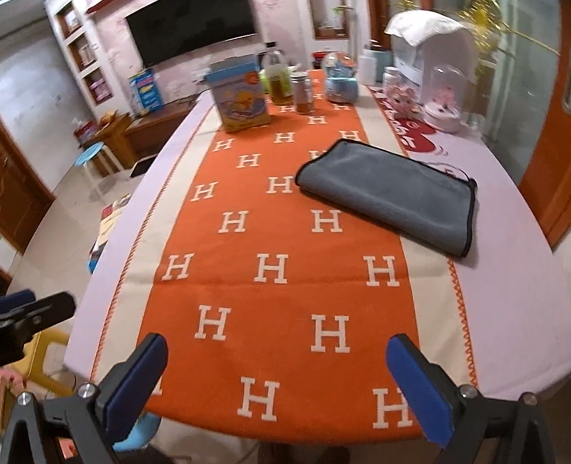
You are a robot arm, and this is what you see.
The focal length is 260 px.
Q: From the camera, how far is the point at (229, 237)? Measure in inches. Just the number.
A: 15.8
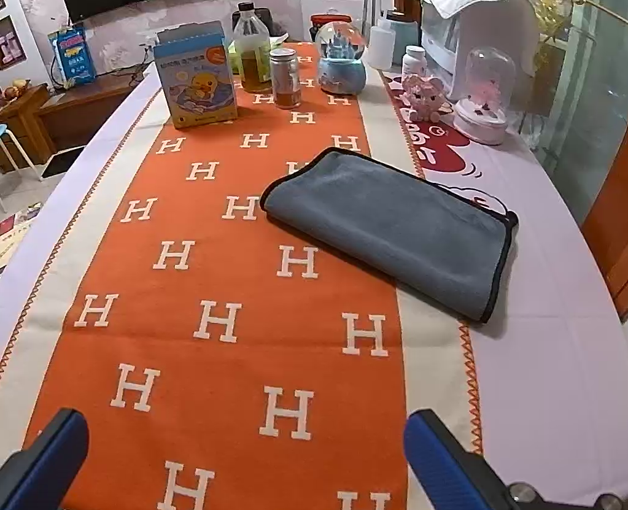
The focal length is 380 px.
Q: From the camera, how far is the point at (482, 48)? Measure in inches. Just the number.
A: 21.3
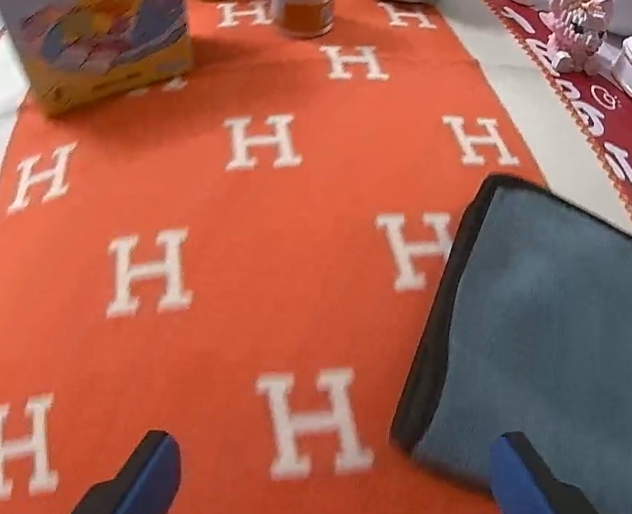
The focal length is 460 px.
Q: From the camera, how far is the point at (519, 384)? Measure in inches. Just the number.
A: 7.4
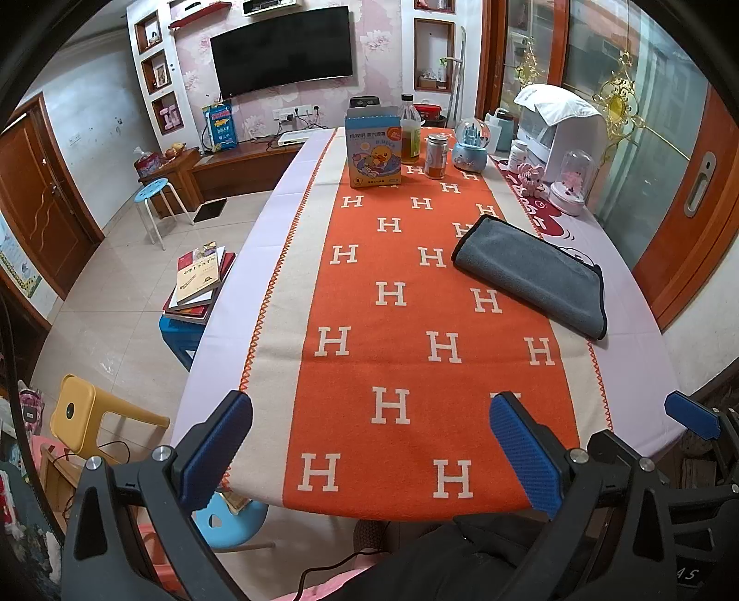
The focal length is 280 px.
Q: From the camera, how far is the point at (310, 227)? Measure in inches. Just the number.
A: 21.2
